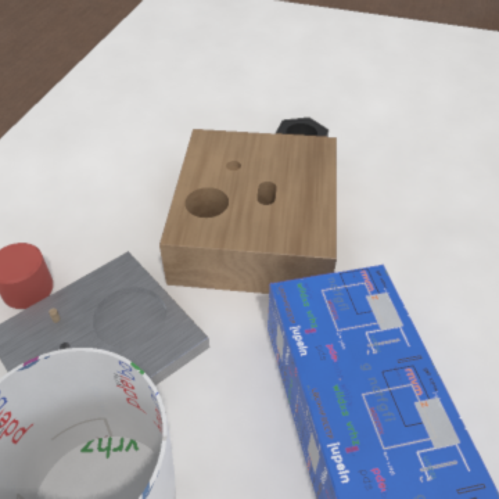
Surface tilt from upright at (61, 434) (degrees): 4
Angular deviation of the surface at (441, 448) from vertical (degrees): 90
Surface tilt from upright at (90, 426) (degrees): 4
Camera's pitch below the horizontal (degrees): 49
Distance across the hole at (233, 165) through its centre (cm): 1
